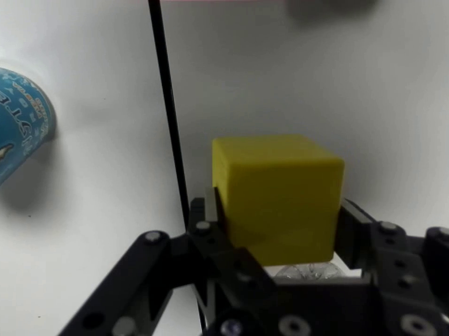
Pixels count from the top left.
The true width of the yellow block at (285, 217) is 5.2 cm.
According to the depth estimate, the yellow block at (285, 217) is 14.2 cm from the camera.
